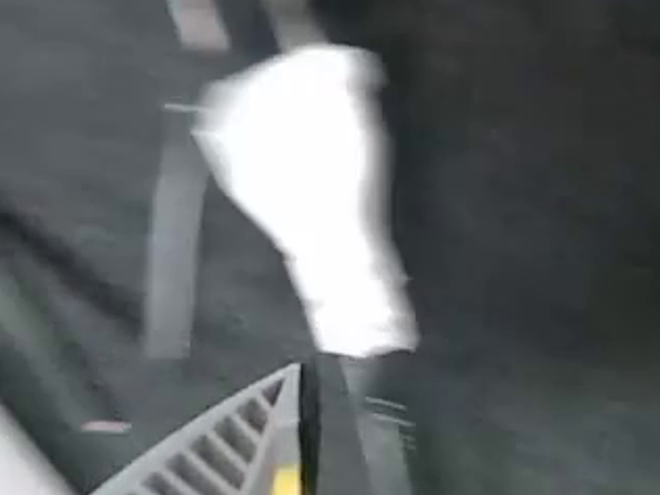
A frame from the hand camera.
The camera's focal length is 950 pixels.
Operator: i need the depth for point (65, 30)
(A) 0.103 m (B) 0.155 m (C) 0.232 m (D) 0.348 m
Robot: B
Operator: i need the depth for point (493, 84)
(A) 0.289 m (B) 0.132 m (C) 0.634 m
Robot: B
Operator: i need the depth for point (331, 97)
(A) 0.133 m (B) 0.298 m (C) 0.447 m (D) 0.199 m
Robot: A
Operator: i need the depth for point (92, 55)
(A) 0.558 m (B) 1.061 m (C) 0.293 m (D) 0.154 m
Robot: D
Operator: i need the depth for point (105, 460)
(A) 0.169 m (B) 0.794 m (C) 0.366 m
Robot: A
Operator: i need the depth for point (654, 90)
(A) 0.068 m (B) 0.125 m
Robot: B
